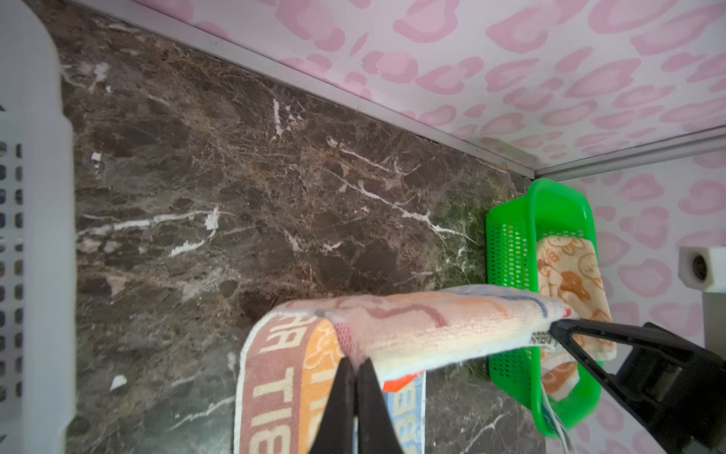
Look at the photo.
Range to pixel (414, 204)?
about 397 mm
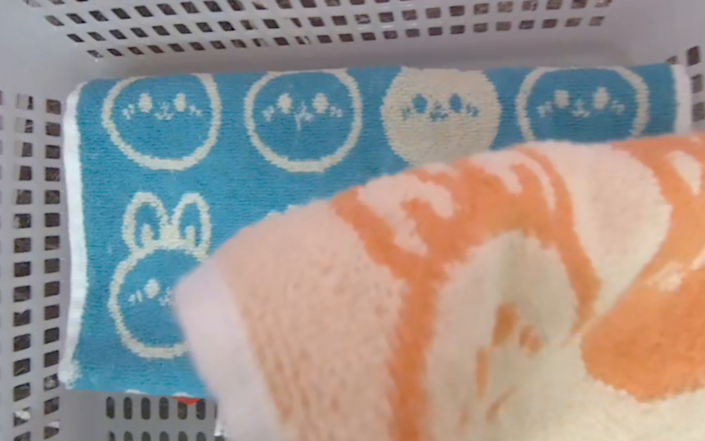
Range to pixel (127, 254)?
about 257 mm
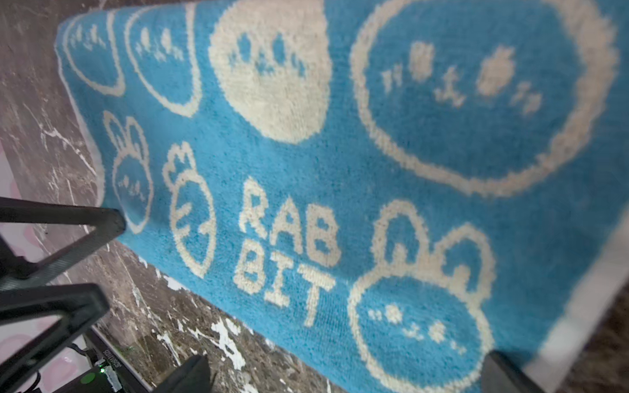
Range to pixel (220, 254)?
about 166 mm
